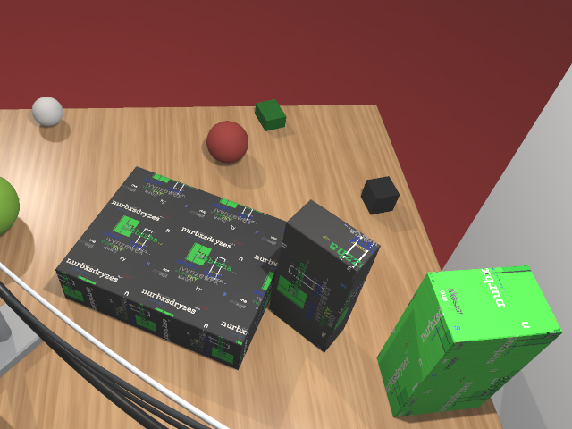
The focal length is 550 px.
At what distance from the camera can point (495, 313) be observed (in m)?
0.45

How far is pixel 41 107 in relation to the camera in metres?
0.73

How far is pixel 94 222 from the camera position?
596 mm

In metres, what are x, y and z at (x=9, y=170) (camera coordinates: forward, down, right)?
(0.700, -0.057, -0.357)

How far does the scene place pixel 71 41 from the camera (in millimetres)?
2225

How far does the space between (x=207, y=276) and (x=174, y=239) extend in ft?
0.20

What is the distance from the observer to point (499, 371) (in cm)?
50.0

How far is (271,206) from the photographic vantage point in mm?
718

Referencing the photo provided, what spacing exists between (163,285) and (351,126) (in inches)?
16.23

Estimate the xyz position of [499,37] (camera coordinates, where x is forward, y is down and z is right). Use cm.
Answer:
(263.8, -83.9, 100.7)

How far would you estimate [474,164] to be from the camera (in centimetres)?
205.5

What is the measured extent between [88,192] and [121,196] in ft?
0.32

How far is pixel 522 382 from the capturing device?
1.06 meters

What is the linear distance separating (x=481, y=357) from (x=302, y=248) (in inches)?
6.97

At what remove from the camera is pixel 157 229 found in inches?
23.64

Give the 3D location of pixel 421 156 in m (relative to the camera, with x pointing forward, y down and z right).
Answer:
(2.047, -0.212, 0.498)
